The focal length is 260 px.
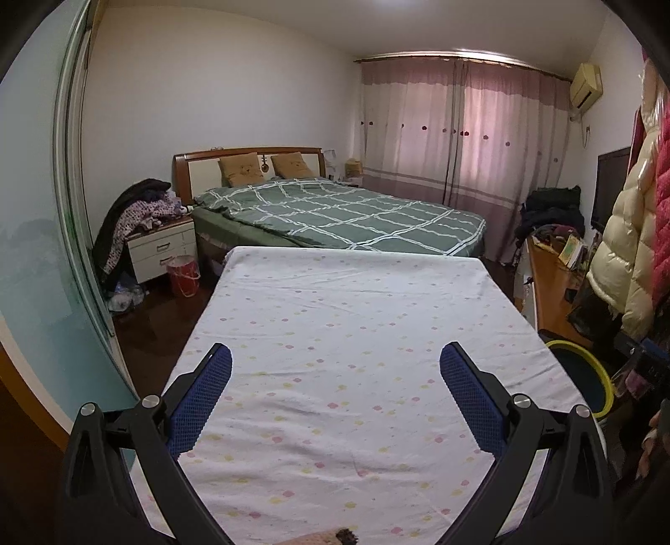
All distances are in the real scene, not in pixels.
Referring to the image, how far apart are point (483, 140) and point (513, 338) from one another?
2.994 m

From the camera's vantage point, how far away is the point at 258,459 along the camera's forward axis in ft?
0.635

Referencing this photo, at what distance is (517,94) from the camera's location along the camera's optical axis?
1818 mm

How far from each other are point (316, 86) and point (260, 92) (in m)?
0.880

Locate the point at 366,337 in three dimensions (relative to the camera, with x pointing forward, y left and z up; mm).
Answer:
(370, -50, -91)

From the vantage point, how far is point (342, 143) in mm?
3369

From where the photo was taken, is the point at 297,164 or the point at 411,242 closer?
the point at 411,242

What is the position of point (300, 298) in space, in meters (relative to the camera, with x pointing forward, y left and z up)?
(0.453, 0.056, -0.040)

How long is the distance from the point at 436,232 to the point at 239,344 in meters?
1.441

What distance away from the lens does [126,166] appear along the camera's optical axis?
1.483m

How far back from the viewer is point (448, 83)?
7.543ft

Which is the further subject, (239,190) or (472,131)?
(472,131)

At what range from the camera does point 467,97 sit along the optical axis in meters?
2.244

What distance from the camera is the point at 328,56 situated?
2543mm

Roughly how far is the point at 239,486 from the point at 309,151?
329.1 cm

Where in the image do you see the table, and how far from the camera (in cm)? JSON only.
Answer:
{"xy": [335, 318], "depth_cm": 40.9}

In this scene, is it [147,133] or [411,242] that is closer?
[411,242]

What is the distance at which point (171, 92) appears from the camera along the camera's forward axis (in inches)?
59.21
